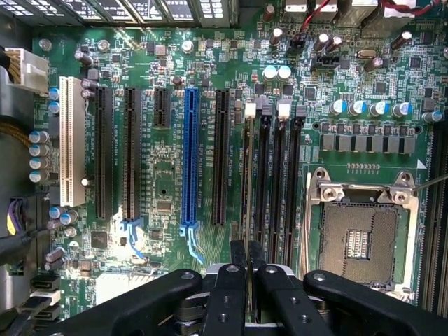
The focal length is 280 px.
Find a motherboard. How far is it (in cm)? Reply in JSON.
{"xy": [197, 139], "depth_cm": 18.5}
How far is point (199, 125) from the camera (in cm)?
18.7
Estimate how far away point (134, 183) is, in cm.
18.7
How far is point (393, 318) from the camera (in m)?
0.08
